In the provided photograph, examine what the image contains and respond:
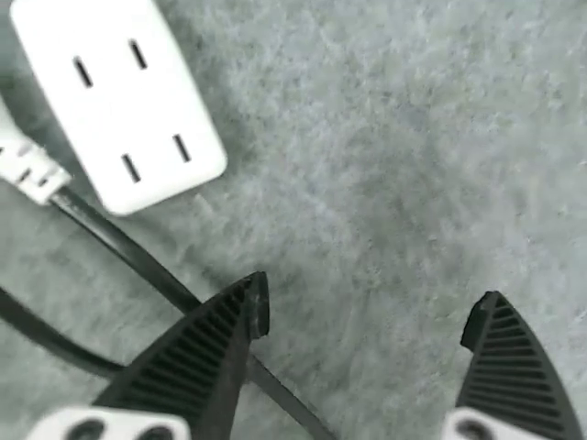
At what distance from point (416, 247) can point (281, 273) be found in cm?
5.4

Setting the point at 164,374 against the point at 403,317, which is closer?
the point at 164,374

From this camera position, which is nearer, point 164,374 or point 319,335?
point 164,374

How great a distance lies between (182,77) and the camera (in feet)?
0.32

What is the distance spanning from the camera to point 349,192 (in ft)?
0.47

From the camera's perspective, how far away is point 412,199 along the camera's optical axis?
0.15 metres

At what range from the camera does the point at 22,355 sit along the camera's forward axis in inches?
4.47

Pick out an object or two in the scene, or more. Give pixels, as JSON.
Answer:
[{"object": "black cord", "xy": [138, 266]}]

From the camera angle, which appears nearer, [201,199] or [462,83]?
[201,199]

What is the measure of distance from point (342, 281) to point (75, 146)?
0.09 meters

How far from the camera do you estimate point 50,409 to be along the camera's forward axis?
11.9 cm

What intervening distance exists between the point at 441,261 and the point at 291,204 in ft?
0.22

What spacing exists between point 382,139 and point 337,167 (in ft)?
0.07

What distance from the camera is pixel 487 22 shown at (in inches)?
5.92

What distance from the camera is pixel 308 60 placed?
13.0cm

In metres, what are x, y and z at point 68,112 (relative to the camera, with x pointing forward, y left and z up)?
(0.092, 0.052, 0.024)

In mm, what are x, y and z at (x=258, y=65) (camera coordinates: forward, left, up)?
(125, 13, 47)

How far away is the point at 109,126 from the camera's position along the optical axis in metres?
0.09
